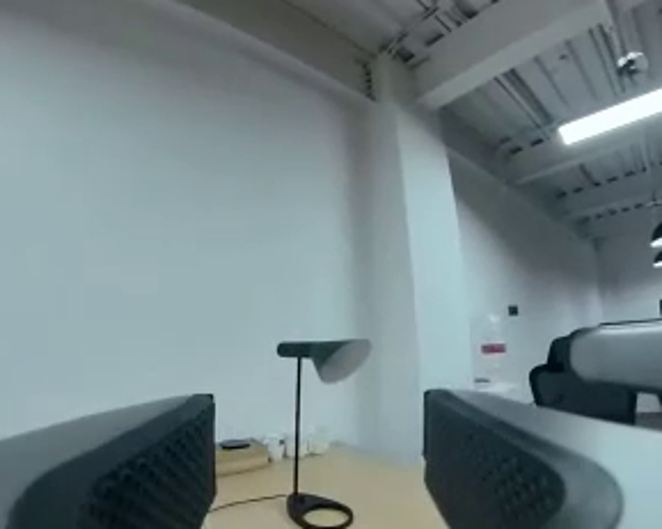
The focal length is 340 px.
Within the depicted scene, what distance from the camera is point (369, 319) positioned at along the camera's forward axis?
171.4 cm

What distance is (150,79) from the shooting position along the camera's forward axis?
116.5 cm

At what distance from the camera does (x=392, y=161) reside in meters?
1.774

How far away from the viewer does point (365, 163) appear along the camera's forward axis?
1.888 metres

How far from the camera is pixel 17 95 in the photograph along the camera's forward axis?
33.04 inches

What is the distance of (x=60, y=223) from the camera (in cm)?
92.7

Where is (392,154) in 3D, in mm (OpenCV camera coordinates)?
(334, -580, 1773)

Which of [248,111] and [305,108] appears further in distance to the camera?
[305,108]

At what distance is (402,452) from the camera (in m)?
1.514

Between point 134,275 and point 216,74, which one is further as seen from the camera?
point 216,74

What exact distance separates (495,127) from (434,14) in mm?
1414

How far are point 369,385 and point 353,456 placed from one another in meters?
0.431

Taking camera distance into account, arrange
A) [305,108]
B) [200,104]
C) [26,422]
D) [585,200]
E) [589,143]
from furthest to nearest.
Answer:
[585,200] > [589,143] > [305,108] > [200,104] > [26,422]

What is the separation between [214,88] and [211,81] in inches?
1.43

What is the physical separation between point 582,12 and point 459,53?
702 millimetres

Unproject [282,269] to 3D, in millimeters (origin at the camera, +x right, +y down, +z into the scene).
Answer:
(-200, 22, 1443)

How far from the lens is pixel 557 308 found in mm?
3536

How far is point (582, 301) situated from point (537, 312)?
6.222ft

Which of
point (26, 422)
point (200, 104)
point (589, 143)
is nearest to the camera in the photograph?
point (26, 422)

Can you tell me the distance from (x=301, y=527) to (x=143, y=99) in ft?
4.865

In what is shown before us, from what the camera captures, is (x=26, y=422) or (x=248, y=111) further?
(x=248, y=111)

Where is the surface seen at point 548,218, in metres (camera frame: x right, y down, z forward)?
(2.665, -0.503, 3.867)

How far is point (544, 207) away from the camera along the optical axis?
12.578 ft
